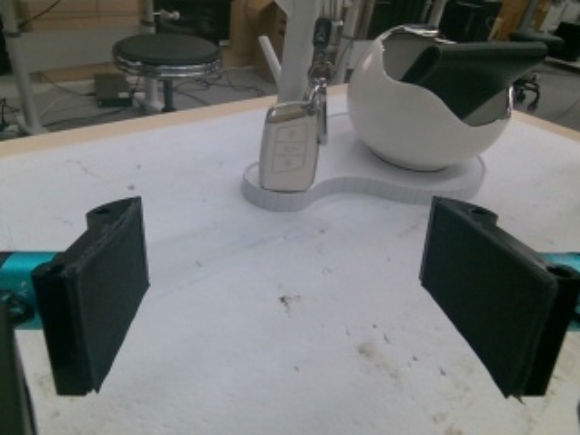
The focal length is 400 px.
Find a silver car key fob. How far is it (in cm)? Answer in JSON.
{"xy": [287, 154], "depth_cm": 28.0}
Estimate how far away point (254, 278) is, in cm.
23.9
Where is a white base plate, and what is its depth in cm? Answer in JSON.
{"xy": [374, 185], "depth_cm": 32.6}
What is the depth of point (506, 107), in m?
0.32
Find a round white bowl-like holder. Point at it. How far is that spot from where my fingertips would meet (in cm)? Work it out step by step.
Where the fingertips would meet: pixel (283, 243), depth ≈ 11.4 cm
Round white bowl-like holder: pixel (410, 118), depth ≈ 29.9 cm
Ahead = object depth − fingertip depth = 29.9 − 11.4 = 18.5 cm
Right of the fingertips ≈ 11.3 cm
Down from the fingertips ≈ -8.3 cm
Straight-line distance = √(ahead² + right² + down²) = √(18.5² + 11.3² + (-8.3)²) = 23.2 cm
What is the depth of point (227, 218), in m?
0.29
